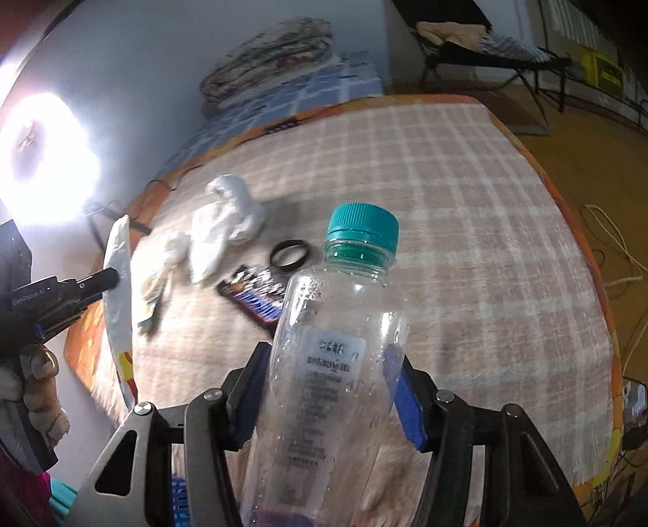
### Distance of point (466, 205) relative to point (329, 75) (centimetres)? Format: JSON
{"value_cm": 93.5}

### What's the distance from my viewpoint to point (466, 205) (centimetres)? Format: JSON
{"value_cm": 20.5}

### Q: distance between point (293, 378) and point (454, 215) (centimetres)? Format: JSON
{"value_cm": 20.2}

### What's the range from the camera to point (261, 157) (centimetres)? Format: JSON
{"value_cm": 37.9}

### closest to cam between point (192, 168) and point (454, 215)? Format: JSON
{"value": "point (454, 215)"}

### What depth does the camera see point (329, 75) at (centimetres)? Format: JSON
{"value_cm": 74.3}

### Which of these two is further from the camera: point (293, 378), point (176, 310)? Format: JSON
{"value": "point (176, 310)"}

